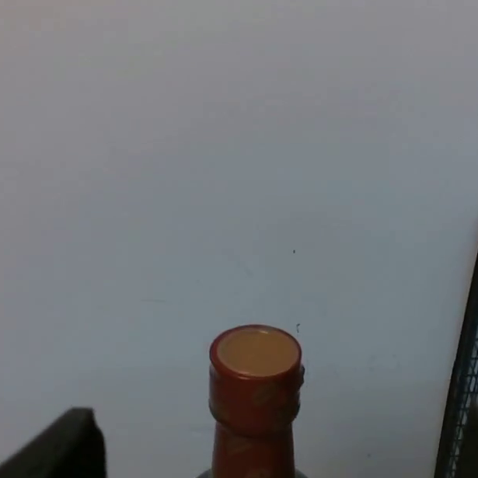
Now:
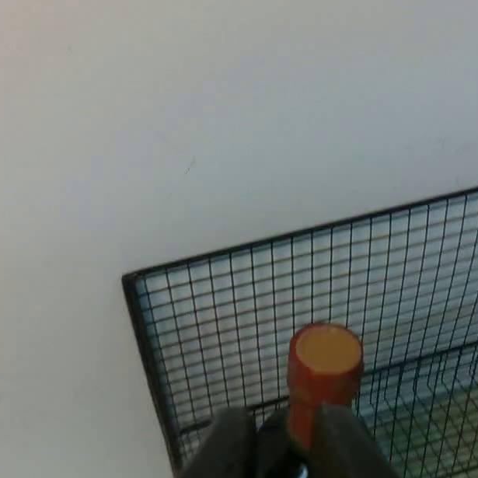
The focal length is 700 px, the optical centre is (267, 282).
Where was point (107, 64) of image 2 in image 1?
out of view
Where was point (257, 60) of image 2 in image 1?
out of view
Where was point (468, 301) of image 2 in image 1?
out of view
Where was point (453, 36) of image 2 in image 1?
out of view
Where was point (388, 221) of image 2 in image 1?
out of view
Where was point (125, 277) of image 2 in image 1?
out of view
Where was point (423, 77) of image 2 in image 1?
out of view
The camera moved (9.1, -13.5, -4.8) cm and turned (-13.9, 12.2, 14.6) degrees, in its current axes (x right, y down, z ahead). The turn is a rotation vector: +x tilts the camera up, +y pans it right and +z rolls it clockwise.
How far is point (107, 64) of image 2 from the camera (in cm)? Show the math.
Match in image 1: out of view, so can't triangulate
Estimated depth ≈ 30.5 cm
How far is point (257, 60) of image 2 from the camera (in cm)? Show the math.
Match in image 1: out of view, so can't triangulate
Estimated depth ≈ 32.4 cm
